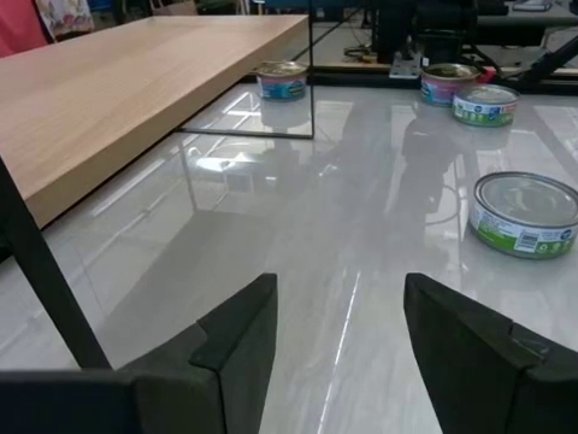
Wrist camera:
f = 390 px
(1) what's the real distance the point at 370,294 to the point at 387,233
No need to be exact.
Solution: About 0.08m
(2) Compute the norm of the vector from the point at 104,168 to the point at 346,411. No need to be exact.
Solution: About 0.18m
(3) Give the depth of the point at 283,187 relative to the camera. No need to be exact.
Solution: About 0.42m
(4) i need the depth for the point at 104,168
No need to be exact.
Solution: About 0.18m
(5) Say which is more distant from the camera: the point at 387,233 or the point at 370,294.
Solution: The point at 387,233
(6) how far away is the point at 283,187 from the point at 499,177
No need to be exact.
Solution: About 0.21m
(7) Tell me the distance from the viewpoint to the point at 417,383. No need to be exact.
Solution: About 0.23m
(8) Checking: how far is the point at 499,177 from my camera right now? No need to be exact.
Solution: About 0.34m
